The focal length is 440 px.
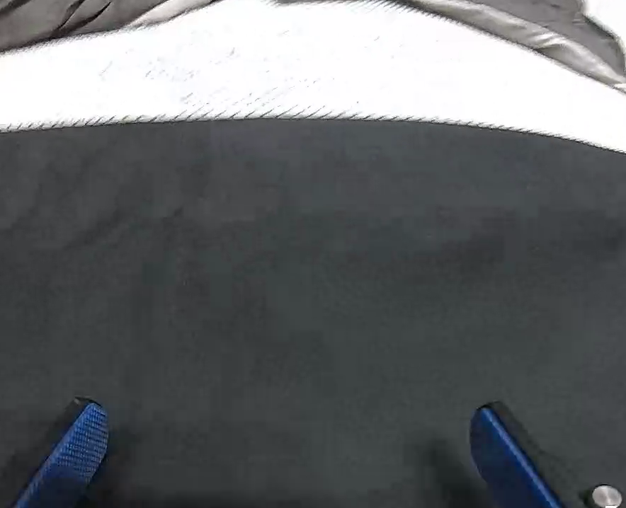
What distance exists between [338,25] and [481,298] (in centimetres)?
45.4

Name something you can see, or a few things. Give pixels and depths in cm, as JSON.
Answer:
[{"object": "black pants", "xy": [287, 272], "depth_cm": 21.9}]

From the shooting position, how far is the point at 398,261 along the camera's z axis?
0.232 m

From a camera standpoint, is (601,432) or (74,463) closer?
(74,463)

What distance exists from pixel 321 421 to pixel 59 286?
0.479ft

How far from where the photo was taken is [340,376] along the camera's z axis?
182 mm

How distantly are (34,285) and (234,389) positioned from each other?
0.122m

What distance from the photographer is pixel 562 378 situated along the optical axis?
190mm

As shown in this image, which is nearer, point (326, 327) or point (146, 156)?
point (326, 327)

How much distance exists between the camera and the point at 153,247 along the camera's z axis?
0.222 metres

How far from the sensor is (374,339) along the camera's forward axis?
19.6cm

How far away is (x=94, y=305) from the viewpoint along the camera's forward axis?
0.633 ft

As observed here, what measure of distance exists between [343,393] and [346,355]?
1.9 centimetres

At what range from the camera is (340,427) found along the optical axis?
166mm

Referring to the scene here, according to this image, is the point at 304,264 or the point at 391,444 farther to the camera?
the point at 304,264

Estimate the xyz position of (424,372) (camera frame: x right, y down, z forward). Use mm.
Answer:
(50, 52, 187)

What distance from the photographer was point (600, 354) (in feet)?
0.664

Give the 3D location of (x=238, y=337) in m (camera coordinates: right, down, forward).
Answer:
(-0.033, 0.037, 0.190)
